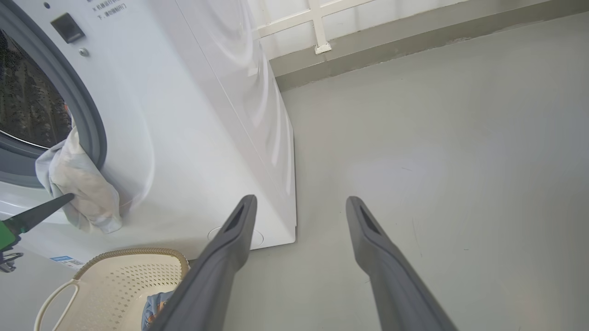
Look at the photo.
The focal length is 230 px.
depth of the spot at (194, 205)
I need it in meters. 0.350 m
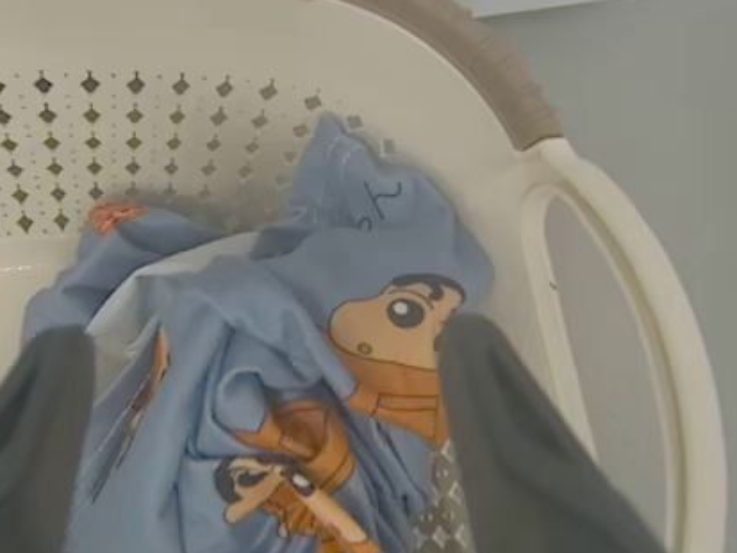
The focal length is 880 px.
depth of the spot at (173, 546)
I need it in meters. 0.216 m
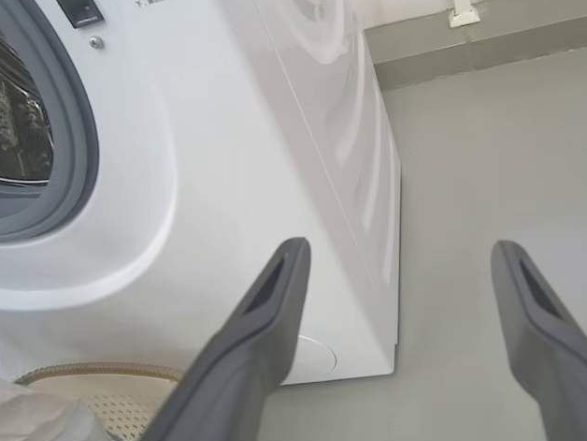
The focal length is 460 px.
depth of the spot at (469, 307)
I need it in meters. 0.537 m
